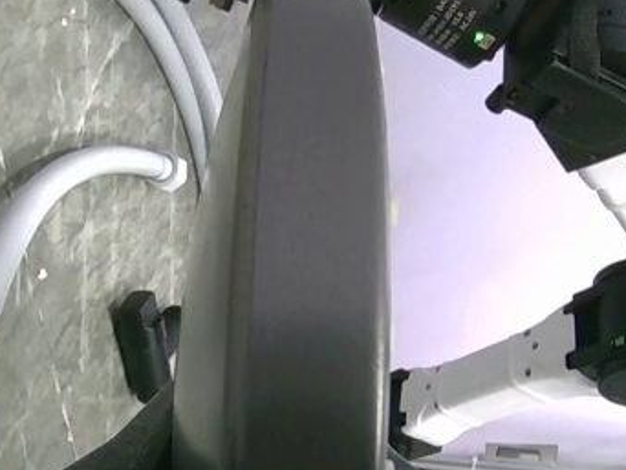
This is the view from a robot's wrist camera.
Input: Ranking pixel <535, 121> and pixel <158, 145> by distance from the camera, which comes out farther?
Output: Pixel <158, 145>.
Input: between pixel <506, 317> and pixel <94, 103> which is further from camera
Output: Pixel <506, 317>.
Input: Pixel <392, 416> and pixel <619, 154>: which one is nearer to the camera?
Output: Pixel <619, 154>.
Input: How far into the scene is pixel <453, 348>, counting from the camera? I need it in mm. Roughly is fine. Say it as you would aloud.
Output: One thousand one millimetres.
